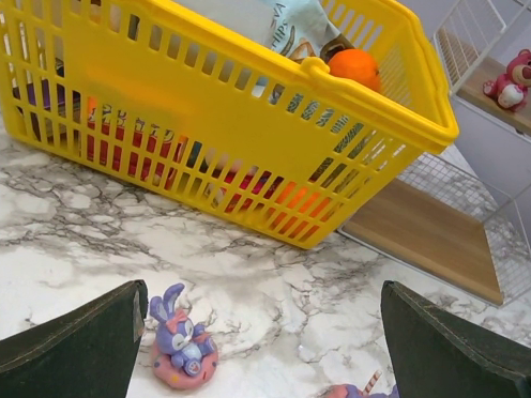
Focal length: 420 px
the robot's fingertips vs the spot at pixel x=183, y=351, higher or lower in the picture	higher
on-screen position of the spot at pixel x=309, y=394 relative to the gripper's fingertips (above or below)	below
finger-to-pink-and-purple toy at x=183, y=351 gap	24.9 cm
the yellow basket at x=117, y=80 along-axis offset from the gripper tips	26.9 cm
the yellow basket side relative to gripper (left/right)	left
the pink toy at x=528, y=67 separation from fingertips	43.5 cm
